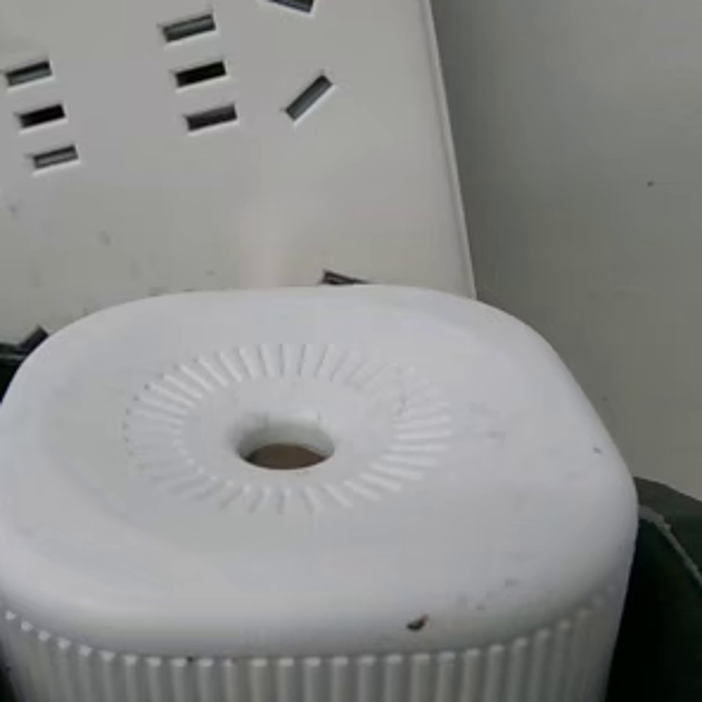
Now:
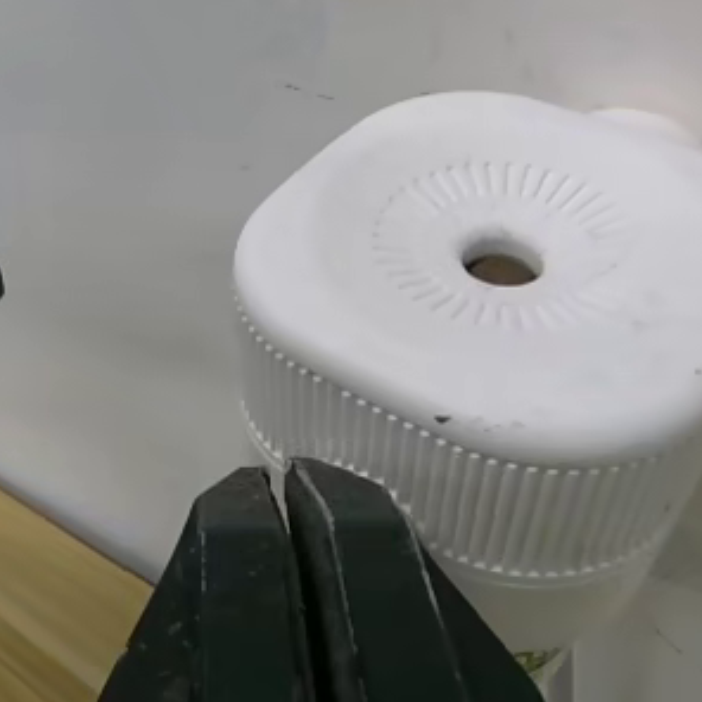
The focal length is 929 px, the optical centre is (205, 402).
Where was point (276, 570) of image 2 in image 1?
on the gripper
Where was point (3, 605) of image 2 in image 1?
out of view
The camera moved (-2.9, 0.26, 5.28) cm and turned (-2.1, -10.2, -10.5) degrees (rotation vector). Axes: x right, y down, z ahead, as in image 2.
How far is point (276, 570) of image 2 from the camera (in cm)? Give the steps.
In image 1: it moves with the camera, so can't triangulate
Estimated depth ~ 7.3 cm
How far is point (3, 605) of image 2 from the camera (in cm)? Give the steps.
In image 1: out of view, so can't triangulate
Estimated depth ~ 43.6 cm
